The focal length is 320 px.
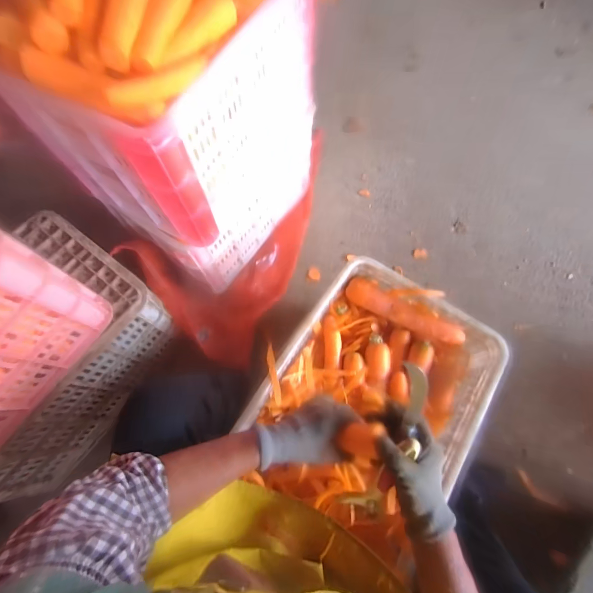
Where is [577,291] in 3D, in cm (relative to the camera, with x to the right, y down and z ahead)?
(80.2, -1.4, 90.8)

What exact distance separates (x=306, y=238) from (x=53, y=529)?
2.745ft

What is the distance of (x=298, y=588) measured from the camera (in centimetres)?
38.2

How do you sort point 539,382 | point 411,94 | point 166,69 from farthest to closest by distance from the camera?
point 411,94 > point 539,382 > point 166,69

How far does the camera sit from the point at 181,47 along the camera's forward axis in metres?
0.398

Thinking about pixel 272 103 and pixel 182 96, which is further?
pixel 272 103

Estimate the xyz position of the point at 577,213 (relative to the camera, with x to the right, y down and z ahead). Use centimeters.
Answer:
(89.7, -26.5, 101.4)

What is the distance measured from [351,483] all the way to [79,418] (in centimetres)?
54.6

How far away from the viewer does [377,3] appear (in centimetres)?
179.9

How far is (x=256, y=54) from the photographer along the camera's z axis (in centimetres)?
50.1

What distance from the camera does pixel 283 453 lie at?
1.278ft

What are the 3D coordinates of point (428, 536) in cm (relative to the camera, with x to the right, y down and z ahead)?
(14.4, 26.3, 34.7)

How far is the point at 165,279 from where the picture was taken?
0.770m

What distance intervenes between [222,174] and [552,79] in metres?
1.299

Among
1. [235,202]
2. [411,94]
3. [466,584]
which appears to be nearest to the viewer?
[466,584]

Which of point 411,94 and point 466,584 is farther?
point 411,94

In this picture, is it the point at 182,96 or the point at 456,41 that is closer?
the point at 182,96

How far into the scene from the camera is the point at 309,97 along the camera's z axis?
0.728 metres

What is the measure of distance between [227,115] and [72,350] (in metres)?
0.470

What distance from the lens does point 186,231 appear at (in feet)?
1.936

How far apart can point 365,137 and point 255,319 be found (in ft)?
2.336

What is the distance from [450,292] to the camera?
93.9 centimetres

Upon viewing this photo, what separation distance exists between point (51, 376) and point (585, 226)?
1.438 metres
